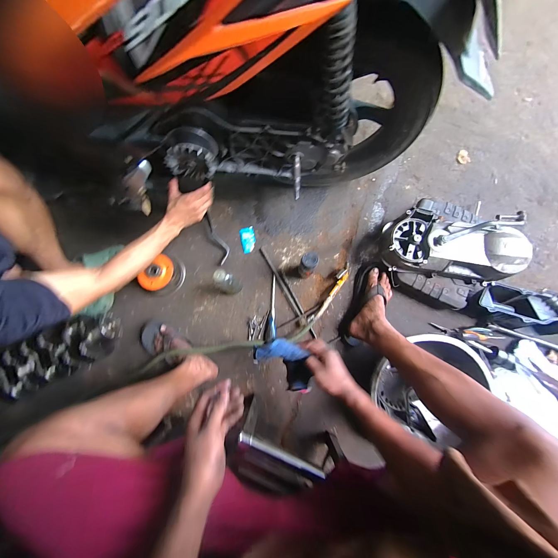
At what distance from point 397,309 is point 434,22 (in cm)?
70.0

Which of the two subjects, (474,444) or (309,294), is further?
(309,294)

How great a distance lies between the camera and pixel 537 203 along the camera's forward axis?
91.5cm

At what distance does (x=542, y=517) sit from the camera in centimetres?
25.5

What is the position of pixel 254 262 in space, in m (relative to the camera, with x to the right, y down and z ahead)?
(-0.087, -0.060, 0.849)

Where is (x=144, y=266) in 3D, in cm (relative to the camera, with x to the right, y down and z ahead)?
(-35.0, -3.2, 61.6)

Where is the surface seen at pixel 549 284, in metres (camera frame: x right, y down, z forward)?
(0.978, 0.019, 0.855)

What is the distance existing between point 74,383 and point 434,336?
3.929 feet

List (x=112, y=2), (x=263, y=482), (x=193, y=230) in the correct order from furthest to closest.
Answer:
1. (x=193, y=230)
2. (x=263, y=482)
3. (x=112, y=2)

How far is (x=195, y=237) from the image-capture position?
2.847 ft

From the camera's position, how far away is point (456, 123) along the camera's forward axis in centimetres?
94.7

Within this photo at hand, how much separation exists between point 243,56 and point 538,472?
0.686m

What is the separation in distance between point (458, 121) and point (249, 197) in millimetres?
890

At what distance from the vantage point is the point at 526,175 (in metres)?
0.924

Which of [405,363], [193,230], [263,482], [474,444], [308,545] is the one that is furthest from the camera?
[193,230]

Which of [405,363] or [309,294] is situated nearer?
[405,363]

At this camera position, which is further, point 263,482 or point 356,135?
point 356,135

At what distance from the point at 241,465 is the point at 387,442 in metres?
0.320

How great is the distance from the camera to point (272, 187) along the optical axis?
34.89 inches

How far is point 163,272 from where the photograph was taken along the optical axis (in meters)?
0.769

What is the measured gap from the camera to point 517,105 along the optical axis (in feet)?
3.318

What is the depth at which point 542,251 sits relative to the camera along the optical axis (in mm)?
893

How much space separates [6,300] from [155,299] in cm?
42.4
